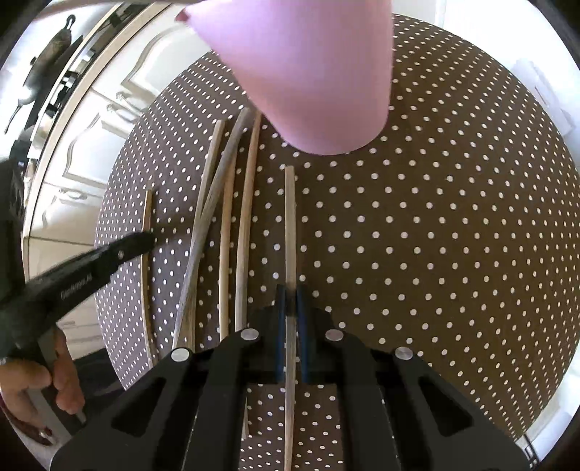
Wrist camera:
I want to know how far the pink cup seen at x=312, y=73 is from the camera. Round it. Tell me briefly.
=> It's roughly 6 centimetres from the lens.
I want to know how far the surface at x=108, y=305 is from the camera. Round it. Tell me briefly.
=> It's roughly 19 centimetres from the lens.
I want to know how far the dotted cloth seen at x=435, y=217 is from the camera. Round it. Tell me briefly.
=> It's roughly 11 centimetres from the lens.
